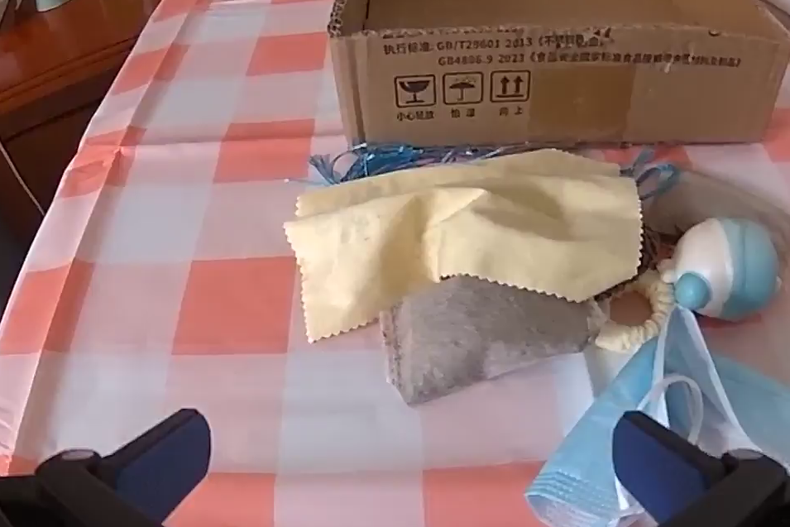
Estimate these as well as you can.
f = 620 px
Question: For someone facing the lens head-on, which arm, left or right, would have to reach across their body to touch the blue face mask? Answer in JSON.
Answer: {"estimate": "right"}

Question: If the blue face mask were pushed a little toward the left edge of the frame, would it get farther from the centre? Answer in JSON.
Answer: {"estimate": "no"}

